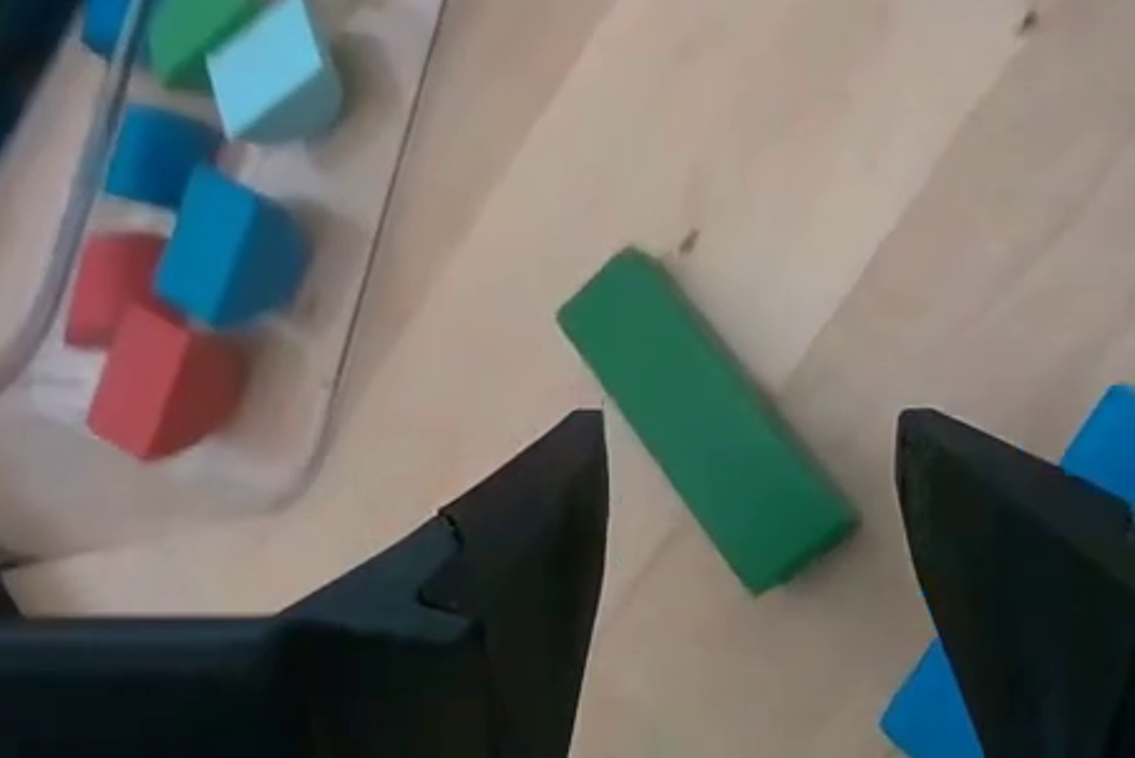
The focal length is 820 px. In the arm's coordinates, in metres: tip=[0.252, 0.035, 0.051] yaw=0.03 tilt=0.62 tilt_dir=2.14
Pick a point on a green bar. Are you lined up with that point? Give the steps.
Green bar: at (700, 419)
Spot straight below the gripper: (825, 457)
Offset right in the picture ≈ -0.024 m
Offset up in the picture ≈ 0.008 m
Picture right, in the arm's axes = (cos(yaw), sin(yaw)) = (cos(0.03), sin(0.03)) = (1.000, 0.030)
Picture up, in the arm's axes = (-sin(yaw), cos(yaw)) = (-0.030, 1.000)
Move = offset right × picture right + offset up × picture up = -0.024 × (1.000, 0.030) + 0.008 × (-0.030, 1.000) = (-0.024, 0.007) m
Goal = tip + move = (0.252, 0.035) + (-0.024, 0.007) = (0.228, 0.042) m
Length of the move = √((-0.024)² + 0.007²) = 0.025 m
Lined up (within 0.02 m)? 0.025 ≥ 0.02, so no
